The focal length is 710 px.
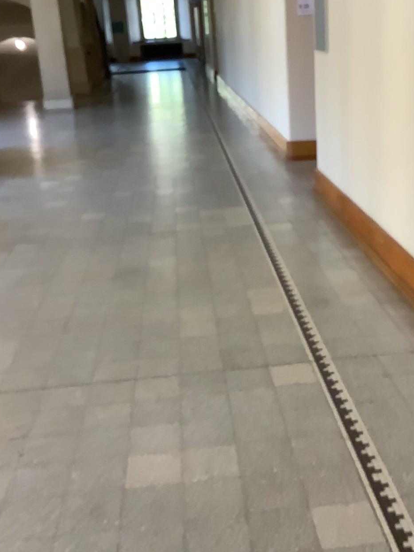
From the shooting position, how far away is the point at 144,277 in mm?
4484

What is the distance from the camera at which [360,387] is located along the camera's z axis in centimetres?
299

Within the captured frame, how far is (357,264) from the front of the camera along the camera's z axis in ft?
14.6

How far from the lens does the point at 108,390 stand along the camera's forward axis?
3145 millimetres

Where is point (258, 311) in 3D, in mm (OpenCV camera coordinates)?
(277, 191, 3860)

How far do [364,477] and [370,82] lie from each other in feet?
8.91

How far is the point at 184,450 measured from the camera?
2670 mm

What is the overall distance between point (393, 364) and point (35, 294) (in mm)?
2230

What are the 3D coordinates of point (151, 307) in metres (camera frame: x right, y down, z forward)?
(-0.31, 0.18, 4.01)

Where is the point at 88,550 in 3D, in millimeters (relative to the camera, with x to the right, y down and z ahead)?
(-358, 830, 2206)

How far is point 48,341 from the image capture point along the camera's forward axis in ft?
12.1

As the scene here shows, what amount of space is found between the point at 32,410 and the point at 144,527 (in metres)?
0.94

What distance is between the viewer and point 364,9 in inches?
171

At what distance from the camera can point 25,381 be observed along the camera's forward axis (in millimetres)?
3283

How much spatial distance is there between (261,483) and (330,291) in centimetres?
180

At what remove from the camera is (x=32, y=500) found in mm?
2457
